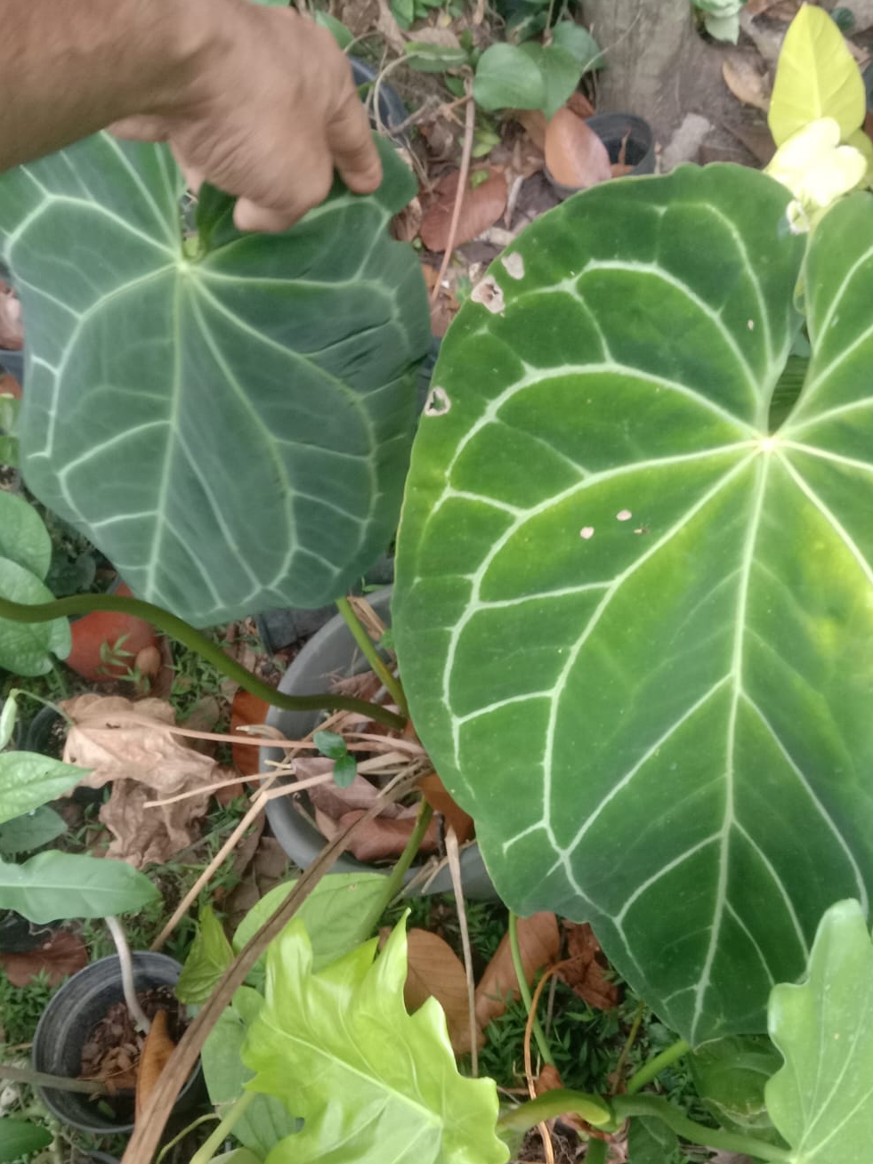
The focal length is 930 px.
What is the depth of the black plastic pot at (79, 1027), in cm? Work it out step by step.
Edge pixels: (114, 955), (114, 1136)
Actual size ≈ 23.2 cm
Size in the image = 1136 - 955 = 181 px
Distance = focal length × actual size / size in the image = 930 × 23.2 / 181 = 119.2 cm
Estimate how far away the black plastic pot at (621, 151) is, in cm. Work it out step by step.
Edge pixels: (547, 174), (654, 143)
Actual size ≈ 19.2 cm
Size in the image = √((654 - 547)² + (174 - 143)²) = 111 px
Distance = focal length × actual size / size in the image = 930 × 19.2 / 111 = 160.9 cm
